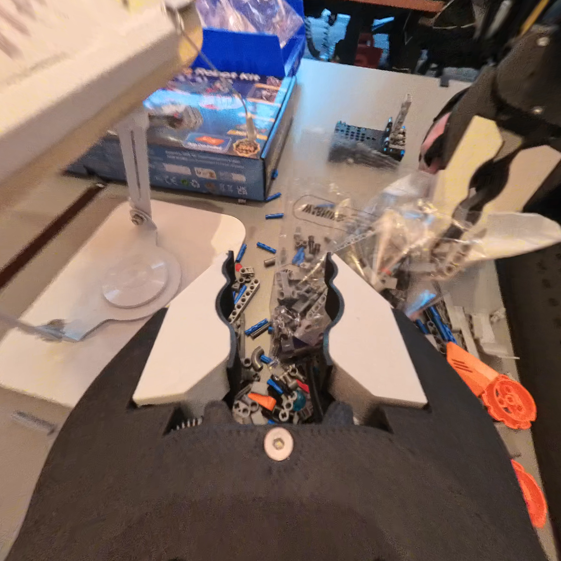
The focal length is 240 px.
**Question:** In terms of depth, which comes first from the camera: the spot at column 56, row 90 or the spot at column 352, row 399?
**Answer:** The spot at column 352, row 399

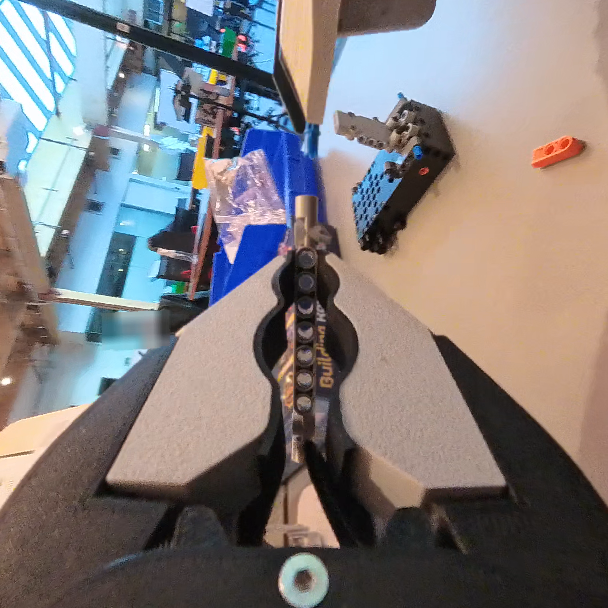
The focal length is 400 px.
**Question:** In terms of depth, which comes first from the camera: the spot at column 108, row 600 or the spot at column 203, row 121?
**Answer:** The spot at column 108, row 600

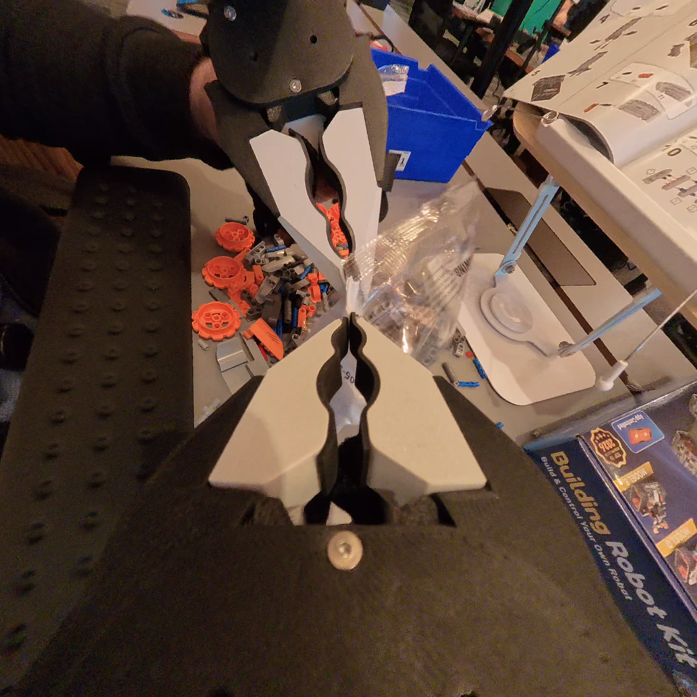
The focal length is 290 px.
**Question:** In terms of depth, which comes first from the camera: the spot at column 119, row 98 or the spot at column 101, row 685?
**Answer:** The spot at column 101, row 685

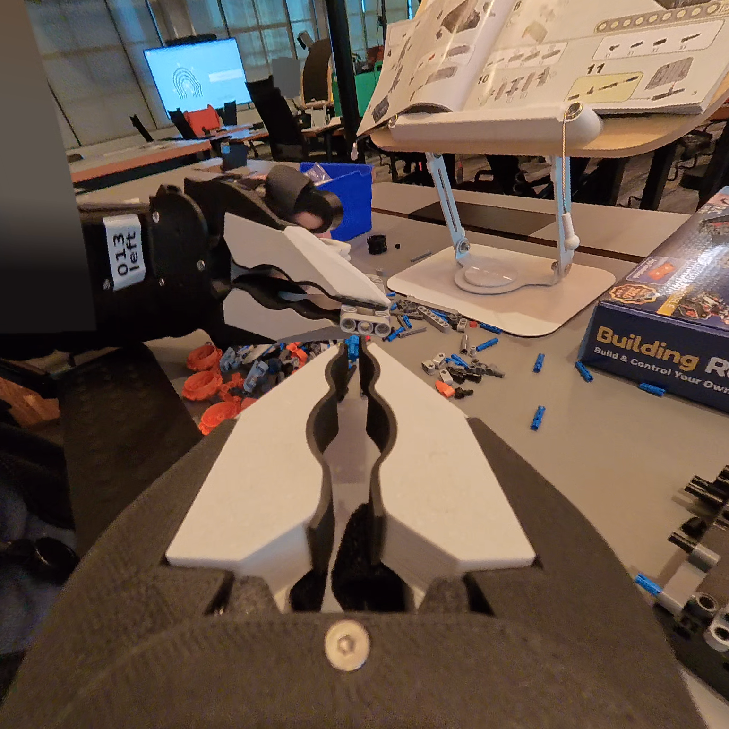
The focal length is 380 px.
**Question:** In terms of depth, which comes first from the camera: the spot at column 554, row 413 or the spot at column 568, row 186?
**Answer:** The spot at column 554, row 413

